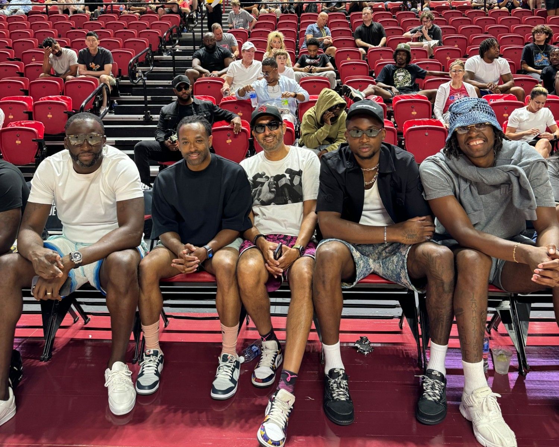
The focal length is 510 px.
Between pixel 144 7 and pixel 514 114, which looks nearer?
pixel 514 114

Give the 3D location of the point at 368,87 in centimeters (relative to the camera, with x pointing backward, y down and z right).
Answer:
(-648, -172, 112)

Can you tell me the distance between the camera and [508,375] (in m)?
2.69

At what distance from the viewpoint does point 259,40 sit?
8.73m

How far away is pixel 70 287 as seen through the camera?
2.68m

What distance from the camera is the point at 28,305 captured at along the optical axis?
3875 millimetres

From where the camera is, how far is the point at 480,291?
92.0 inches

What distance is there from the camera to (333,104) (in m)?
4.17

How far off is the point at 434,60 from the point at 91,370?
7096 millimetres

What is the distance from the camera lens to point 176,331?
3.23 m

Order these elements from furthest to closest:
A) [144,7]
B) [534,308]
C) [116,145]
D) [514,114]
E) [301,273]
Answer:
1. [144,7]
2. [116,145]
3. [514,114]
4. [534,308]
5. [301,273]

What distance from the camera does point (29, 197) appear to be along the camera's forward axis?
9.09ft

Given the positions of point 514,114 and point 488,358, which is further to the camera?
point 514,114

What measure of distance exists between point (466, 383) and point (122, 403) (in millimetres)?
1591

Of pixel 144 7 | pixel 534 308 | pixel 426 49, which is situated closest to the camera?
pixel 534 308

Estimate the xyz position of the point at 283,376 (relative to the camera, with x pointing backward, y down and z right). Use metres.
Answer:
(-2.39, 0.71, 0.02)

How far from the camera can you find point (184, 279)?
8.99 ft

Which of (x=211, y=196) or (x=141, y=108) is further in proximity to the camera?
(x=141, y=108)

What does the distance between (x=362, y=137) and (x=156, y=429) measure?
67.1 inches

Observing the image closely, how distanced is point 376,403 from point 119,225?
5.35 feet

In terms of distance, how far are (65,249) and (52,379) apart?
0.69m

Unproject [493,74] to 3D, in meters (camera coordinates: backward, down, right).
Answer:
(-6.90, -2.01, 2.88)

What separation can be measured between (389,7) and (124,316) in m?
10.5
